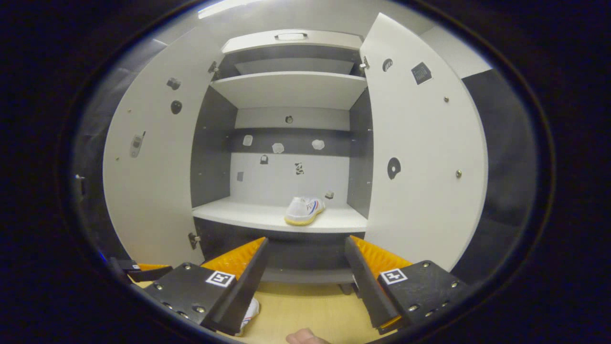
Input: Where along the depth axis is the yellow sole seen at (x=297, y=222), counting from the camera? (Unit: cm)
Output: 33.2
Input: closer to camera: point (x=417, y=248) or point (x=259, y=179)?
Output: point (x=417, y=248)
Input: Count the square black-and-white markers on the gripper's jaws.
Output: There are two square markers on the gripper's jaws.
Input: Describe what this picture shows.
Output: A wide-angle view shows a black and orange gripper facing an open white and grey cabinet with a white shoe on its shelf and small stickers on its doors and back panel.
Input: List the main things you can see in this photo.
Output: In view are an open cabinet with shelves, a white shoe on a shelf, part of another white item below, black and orange gripper jaws, a light wood surface and part of a person's hand.
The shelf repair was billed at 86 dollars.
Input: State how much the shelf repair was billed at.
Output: 86 dollars
